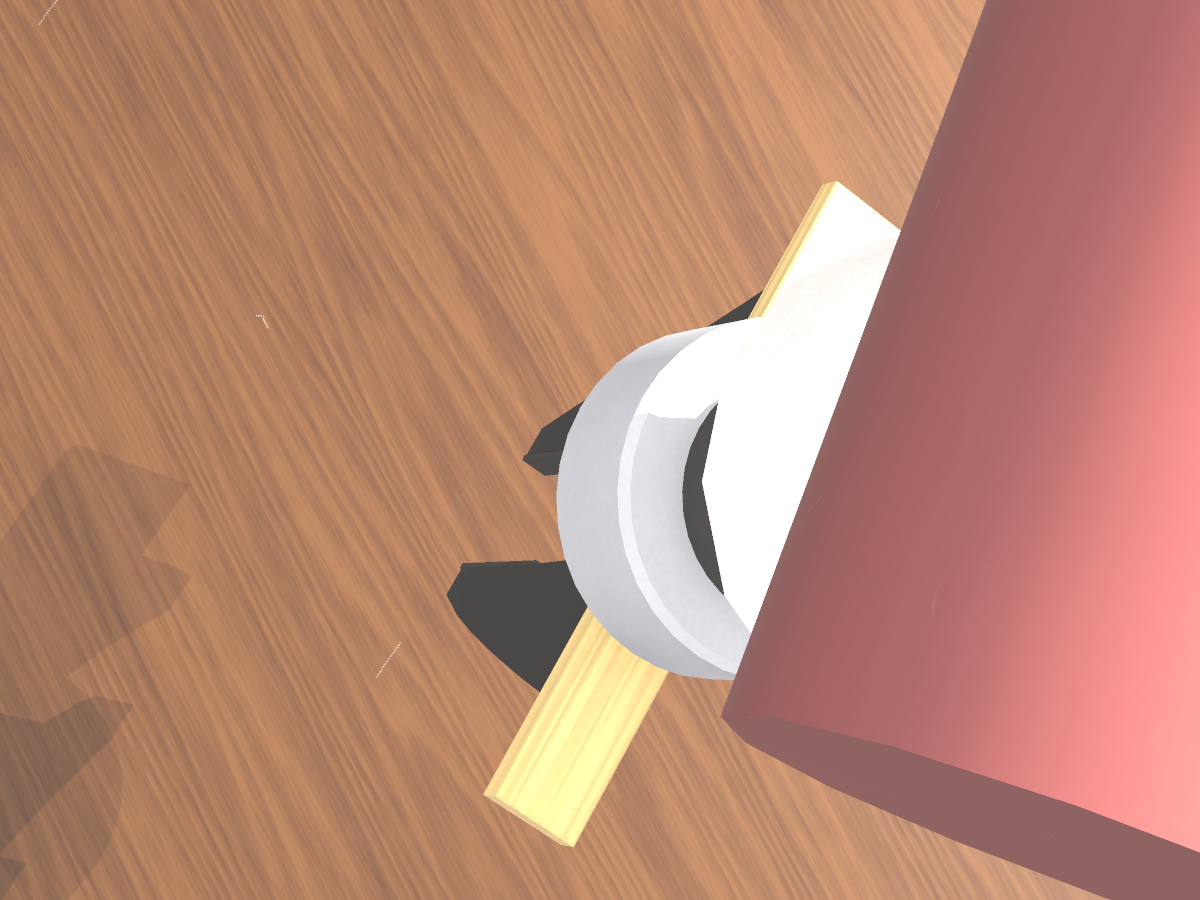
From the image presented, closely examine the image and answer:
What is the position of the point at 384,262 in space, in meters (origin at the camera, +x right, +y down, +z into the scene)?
(-0.051, -0.044, 0.663)

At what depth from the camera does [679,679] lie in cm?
64.5

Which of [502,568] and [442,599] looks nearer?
[502,568]

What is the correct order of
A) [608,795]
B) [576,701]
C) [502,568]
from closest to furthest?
[576,701], [502,568], [608,795]

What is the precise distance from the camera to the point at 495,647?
1.668ft

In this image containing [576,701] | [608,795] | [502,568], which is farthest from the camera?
[608,795]

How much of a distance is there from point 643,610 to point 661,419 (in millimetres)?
30

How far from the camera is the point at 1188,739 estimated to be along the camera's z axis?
301 millimetres

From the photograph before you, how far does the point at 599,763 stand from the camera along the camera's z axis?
466mm

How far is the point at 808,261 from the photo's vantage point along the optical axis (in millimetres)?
488

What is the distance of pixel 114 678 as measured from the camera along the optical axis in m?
0.65

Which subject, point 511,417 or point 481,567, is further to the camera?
point 511,417

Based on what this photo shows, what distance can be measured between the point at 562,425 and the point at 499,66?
0.15 metres

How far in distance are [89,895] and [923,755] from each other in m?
0.37

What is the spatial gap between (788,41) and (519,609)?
0.705ft

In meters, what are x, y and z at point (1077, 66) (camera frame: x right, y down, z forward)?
(0.056, -0.045, 0.332)

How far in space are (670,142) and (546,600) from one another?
0.20 meters

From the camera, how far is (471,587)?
53.8cm

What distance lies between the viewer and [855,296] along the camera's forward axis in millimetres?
385

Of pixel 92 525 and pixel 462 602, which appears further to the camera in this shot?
pixel 92 525

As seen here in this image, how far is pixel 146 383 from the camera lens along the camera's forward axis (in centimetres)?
65.7

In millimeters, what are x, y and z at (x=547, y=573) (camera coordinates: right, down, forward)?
(-9, 22, 508)

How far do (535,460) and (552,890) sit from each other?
0.13m
